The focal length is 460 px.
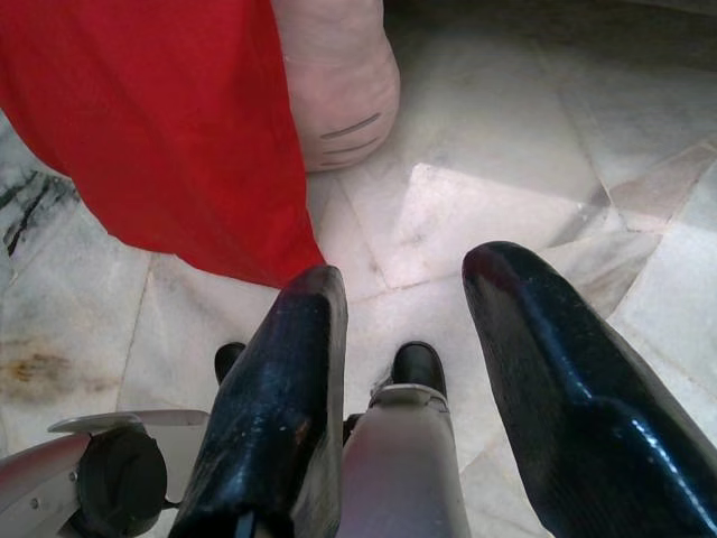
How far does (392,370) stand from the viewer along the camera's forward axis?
0.64 meters

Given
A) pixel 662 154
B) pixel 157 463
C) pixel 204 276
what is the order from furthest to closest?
1. pixel 204 276
2. pixel 662 154
3. pixel 157 463

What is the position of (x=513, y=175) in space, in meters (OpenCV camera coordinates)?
(0.219, -0.126, 0.629)

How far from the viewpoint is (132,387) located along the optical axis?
74.0cm

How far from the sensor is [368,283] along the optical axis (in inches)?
25.93

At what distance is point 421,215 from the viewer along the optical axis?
64.7cm

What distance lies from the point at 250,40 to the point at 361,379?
47.4 centimetres

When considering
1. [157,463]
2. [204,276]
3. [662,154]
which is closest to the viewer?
[157,463]

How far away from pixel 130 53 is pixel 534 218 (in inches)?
20.30

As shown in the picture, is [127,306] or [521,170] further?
[127,306]

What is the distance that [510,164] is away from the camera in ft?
2.07

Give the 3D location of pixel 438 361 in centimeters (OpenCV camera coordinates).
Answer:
(11.3, 13.2, 62.3)

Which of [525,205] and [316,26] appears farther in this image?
[525,205]

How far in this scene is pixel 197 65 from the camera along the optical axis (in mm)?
324

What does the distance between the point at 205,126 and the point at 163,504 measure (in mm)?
304

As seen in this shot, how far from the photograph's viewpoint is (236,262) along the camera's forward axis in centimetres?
57.7

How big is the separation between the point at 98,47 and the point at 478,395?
0.57 m

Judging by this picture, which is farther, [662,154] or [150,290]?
[150,290]

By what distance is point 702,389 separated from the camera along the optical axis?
1.917ft

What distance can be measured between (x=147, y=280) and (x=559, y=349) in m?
0.77

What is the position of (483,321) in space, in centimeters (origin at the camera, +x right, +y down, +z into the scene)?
(2.5, 1.1, 9.1)

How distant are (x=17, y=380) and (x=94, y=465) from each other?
0.64m

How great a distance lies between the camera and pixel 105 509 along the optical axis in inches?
12.03
